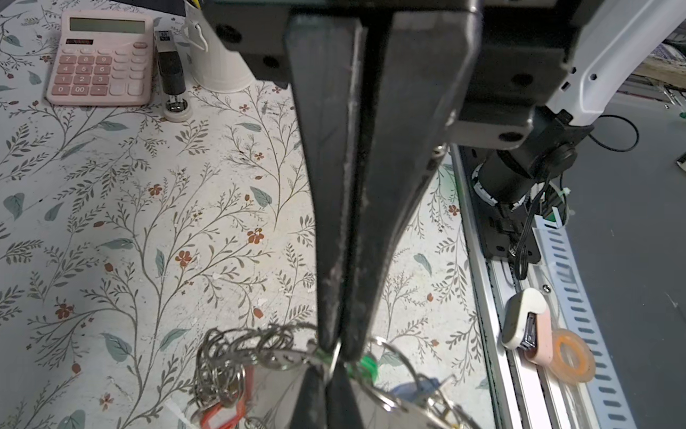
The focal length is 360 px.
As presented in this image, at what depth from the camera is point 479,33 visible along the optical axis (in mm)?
79

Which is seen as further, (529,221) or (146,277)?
(529,221)

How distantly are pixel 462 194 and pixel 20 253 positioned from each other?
499 mm

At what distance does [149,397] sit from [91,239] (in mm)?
160

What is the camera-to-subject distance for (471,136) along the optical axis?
13.2 cm

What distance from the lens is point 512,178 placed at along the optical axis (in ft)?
1.429

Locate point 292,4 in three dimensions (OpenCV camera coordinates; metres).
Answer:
(-0.013, -0.049, 0.085)

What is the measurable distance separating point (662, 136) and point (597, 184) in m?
0.236

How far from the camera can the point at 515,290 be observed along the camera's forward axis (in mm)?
428

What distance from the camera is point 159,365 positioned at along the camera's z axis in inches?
12.33

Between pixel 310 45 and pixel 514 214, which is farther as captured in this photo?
pixel 514 214

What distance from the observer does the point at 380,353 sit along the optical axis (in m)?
0.360

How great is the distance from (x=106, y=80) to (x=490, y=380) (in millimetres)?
563

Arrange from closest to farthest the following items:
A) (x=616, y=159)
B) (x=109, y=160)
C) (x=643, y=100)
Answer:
(x=109, y=160) < (x=616, y=159) < (x=643, y=100)

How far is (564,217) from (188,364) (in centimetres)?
48.5

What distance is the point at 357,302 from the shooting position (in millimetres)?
90

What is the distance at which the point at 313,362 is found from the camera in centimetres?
9.9

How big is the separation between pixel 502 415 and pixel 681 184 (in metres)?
0.503

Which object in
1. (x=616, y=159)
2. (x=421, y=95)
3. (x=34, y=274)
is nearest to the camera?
(x=421, y=95)

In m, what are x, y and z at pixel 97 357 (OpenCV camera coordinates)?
(-0.210, 0.113, 0.306)

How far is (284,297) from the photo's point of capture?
0.368 metres

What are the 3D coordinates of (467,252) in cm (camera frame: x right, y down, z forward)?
(15.2, 4.1, 45.6)

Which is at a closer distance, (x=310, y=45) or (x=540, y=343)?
(x=310, y=45)
